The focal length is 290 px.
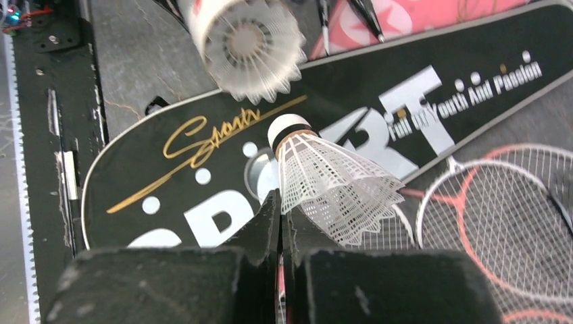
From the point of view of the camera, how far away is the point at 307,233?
9.0 centimetres

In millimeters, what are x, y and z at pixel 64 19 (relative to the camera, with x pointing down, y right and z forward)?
(-217, -333, 437)

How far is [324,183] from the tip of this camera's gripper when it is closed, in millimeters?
29

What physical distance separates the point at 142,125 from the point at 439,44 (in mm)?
395

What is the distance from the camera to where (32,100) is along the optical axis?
42.5 centimetres

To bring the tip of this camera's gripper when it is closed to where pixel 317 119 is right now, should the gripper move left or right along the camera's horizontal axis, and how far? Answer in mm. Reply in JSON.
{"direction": "right", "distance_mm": 42}

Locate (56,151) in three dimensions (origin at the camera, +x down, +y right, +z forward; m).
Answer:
(-0.016, -0.327, 0.414)

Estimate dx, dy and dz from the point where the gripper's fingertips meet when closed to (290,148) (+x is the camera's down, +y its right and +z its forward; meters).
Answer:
(-0.024, 0.004, 0.003)

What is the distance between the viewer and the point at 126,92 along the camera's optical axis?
16.87 inches

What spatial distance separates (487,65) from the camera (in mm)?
376

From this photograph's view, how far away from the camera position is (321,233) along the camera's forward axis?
9.0cm

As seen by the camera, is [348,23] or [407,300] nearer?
[407,300]

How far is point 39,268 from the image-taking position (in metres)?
0.389

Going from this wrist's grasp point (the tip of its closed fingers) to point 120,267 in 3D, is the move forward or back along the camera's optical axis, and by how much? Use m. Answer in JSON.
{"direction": "back", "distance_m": 0.117}

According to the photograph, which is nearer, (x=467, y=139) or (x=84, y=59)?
(x=467, y=139)

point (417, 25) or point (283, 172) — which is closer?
point (283, 172)

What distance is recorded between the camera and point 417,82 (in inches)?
14.58

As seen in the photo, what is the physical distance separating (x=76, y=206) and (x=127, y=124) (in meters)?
0.133

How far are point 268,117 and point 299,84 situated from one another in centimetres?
5.6

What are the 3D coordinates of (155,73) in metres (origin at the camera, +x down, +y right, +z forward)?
(-0.134, -0.192, 0.432)

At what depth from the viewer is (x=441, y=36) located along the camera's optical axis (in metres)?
0.374

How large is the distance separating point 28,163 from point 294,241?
495 millimetres

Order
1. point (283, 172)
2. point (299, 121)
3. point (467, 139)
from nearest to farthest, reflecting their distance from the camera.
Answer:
point (283, 172), point (299, 121), point (467, 139)

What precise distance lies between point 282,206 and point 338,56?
30.1cm

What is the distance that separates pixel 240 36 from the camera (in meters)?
0.202

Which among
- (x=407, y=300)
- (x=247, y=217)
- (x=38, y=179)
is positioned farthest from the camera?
(x=38, y=179)

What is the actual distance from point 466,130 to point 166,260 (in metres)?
0.421
